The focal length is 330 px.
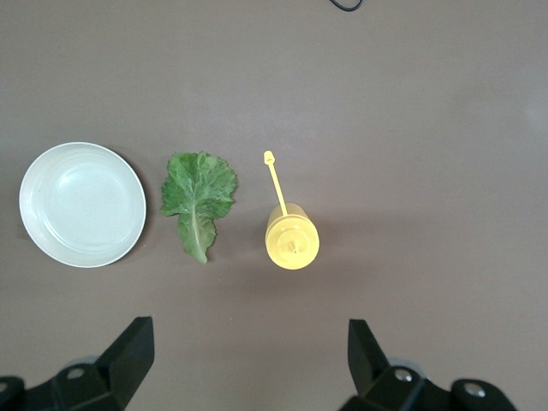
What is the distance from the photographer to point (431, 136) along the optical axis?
52.8 centimetres

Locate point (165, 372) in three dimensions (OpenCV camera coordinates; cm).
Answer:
(-19.1, 28.8, 57.0)

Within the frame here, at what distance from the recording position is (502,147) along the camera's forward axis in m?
0.530

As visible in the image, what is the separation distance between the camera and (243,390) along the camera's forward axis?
0.573 m

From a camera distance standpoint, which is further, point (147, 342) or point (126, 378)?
point (147, 342)

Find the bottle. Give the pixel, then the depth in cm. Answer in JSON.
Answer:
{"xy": [291, 241], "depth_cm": 37.1}

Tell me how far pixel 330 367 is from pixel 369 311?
4.75 inches

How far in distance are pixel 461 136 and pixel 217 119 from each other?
1.290 feet

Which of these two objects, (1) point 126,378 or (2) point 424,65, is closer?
(1) point 126,378

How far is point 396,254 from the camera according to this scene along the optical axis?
1.800 feet

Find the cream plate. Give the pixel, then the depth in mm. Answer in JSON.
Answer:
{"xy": [82, 205], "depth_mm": 533}

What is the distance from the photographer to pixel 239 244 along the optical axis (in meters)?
0.547

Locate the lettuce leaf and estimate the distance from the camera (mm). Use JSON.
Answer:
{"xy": [198, 199], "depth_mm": 518}

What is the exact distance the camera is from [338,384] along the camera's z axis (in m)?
0.573

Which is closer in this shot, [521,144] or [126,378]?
[126,378]

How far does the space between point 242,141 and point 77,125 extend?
10.46 inches

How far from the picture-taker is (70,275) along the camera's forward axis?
1.808 feet

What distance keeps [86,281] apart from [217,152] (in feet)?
1.012

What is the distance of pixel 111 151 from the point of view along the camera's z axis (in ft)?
1.666

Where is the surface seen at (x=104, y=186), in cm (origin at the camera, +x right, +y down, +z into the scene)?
(-27.6, -3.3, 53.1)
